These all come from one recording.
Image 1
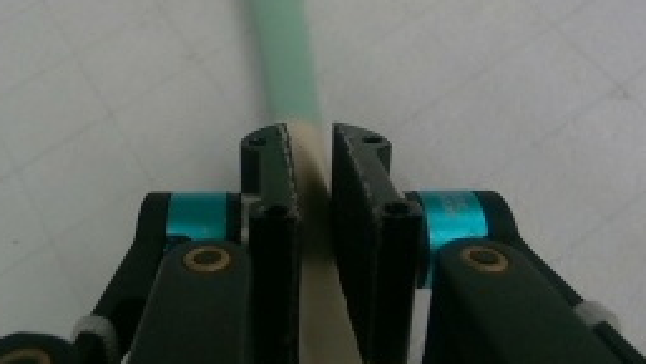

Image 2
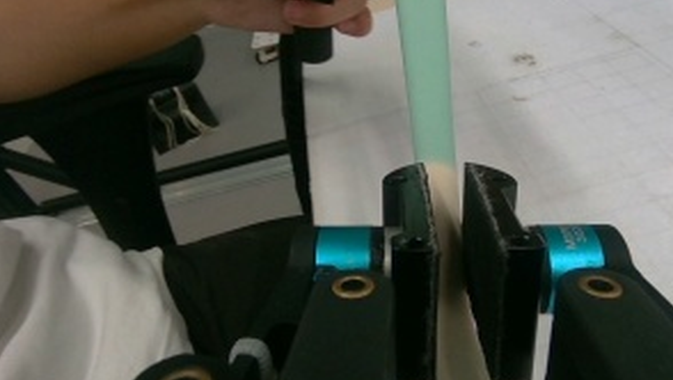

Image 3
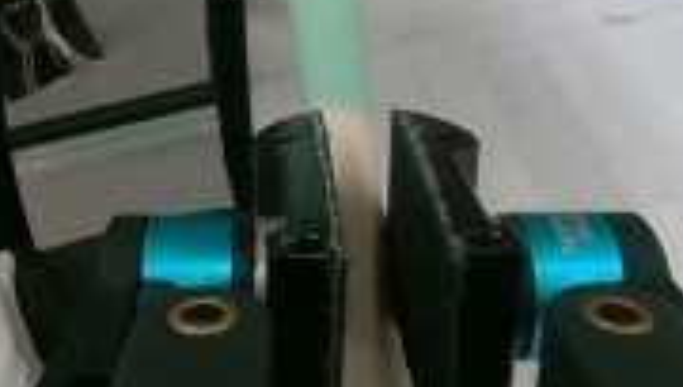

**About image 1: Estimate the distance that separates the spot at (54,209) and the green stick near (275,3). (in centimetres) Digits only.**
7.0

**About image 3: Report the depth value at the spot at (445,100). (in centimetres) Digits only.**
30.8

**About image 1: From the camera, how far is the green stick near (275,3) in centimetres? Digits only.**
12.9

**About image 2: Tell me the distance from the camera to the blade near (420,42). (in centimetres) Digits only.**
11.7

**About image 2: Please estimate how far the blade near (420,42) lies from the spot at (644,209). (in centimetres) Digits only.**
17.4

